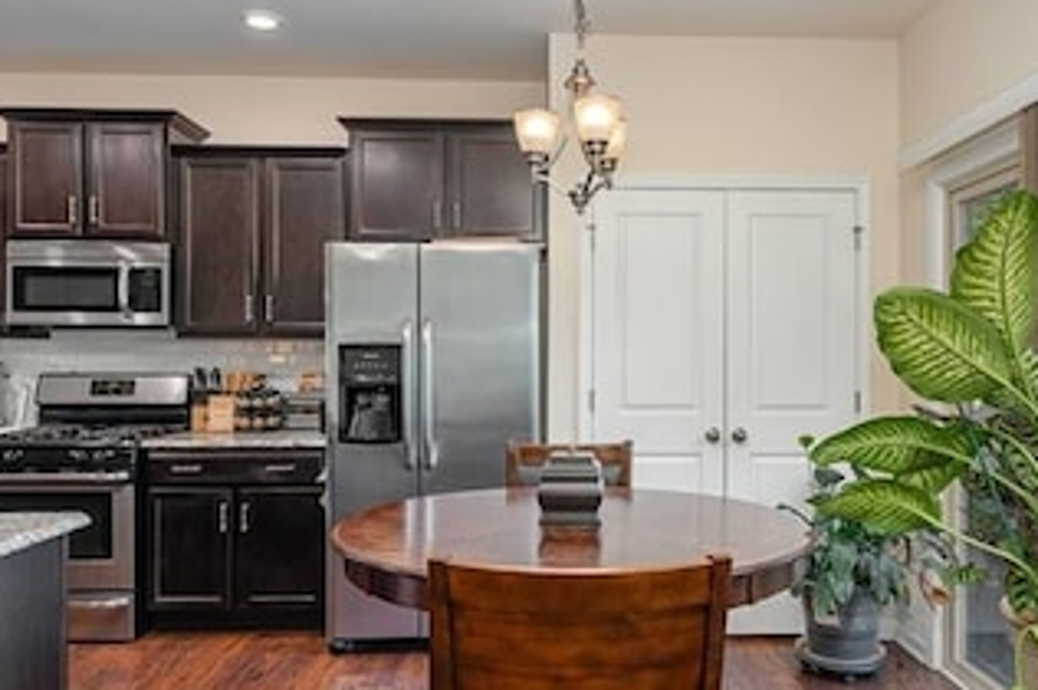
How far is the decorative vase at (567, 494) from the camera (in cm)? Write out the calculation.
Edge pixels: (571, 448), (571, 529)
Actual span ≈ 19.5 cm
Span in the image = 529 - 448 = 81 px
Focal length ≈ 900 px
Depth = focal length * actual span / span in the image = 900 * 19.5 / 81 = 216.7 cm
